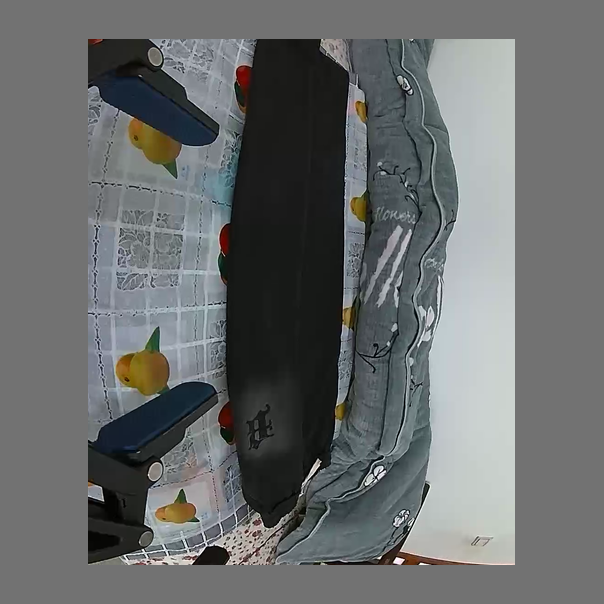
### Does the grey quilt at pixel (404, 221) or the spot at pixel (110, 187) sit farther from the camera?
the grey quilt at pixel (404, 221)

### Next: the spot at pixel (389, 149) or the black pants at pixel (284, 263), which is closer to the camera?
the black pants at pixel (284, 263)

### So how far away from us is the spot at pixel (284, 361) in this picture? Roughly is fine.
43 centimeters

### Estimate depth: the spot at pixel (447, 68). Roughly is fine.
66 centimeters

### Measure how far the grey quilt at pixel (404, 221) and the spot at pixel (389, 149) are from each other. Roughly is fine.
19 centimeters

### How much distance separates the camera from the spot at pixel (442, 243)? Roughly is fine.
61 centimeters

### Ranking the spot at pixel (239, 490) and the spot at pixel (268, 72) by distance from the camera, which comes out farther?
the spot at pixel (239, 490)

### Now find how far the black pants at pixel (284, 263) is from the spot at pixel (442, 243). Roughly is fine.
42 centimeters

